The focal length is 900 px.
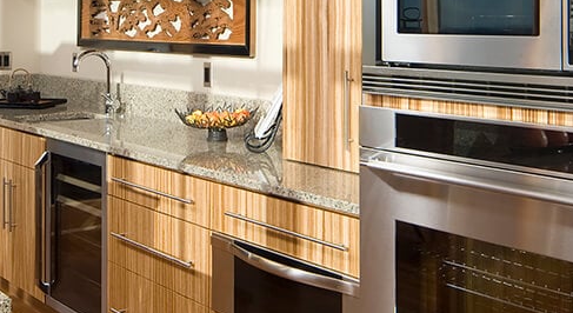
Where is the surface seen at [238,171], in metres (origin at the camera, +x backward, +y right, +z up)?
(-2.71, -0.15, -0.04)

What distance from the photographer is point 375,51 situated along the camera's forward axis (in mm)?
2244

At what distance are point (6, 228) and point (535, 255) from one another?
9.78 feet

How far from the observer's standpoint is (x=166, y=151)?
10.2 ft

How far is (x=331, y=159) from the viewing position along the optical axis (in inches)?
105

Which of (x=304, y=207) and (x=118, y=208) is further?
(x=118, y=208)

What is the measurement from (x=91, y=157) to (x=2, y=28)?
86.3 inches

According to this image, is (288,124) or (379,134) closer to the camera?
(379,134)

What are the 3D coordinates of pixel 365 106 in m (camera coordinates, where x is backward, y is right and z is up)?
(-2.25, 0.20, 0.12)

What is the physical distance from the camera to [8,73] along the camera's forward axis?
5.28 meters

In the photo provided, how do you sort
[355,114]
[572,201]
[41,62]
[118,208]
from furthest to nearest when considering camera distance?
1. [41,62]
2. [118,208]
3. [355,114]
4. [572,201]

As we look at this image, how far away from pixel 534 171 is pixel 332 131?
0.89m

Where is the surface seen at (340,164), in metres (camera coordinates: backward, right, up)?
(-2.65, 0.16, -0.02)

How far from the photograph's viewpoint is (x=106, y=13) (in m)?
4.60

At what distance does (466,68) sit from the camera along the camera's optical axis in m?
2.00

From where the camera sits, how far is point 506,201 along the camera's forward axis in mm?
1892

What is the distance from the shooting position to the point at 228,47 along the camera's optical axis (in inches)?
147

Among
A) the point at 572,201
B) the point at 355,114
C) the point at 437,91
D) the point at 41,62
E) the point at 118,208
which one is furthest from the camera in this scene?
the point at 41,62

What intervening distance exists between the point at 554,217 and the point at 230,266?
1.15 metres

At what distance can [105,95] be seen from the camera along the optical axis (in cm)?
443

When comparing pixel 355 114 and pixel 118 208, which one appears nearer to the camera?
pixel 355 114

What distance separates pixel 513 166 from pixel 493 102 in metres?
0.15

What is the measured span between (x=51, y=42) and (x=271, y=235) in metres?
3.09
